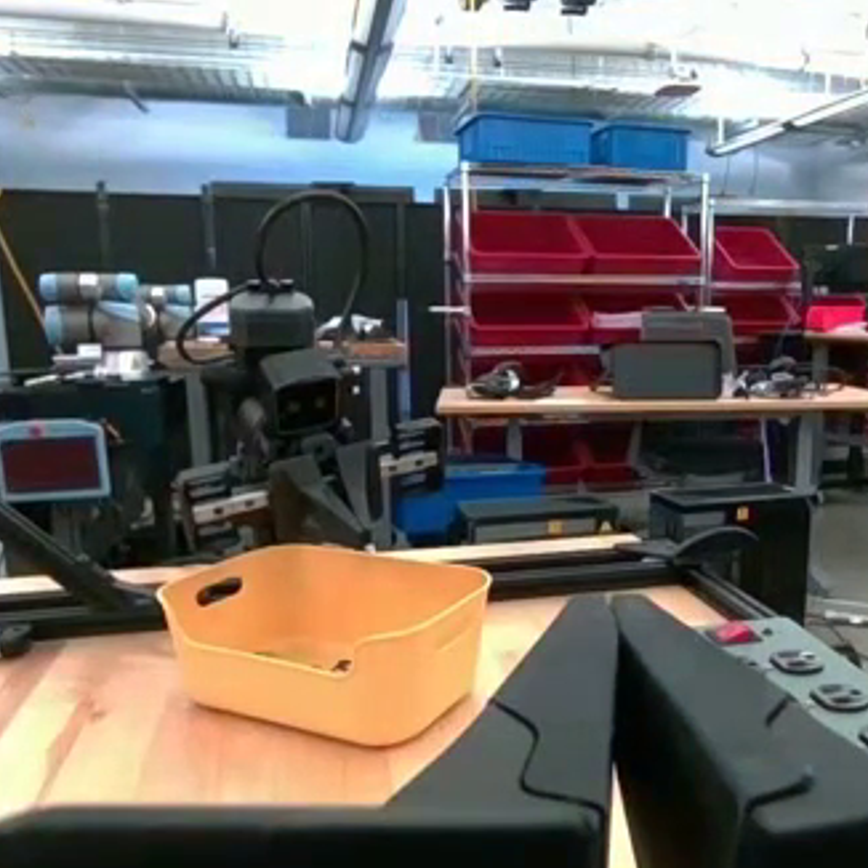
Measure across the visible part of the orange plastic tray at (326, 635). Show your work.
Actual size ≈ 21.1 cm
Edge pixels: (167, 620), (476, 664)
Size in pixels = √((476 - 167)² + (664 - 620)²) = 312 px
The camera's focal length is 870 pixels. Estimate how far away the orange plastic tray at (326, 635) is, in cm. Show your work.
Depth = focal length × actual size / size in pixels = 870 × 21.1 / 312 = 58.8 cm
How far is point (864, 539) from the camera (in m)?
3.875
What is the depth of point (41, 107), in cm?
479.9
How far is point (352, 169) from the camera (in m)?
5.130
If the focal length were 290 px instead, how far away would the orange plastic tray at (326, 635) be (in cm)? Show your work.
Depth = focal length × actual size / size in pixels = 290 × 21.1 / 312 = 19.6 cm
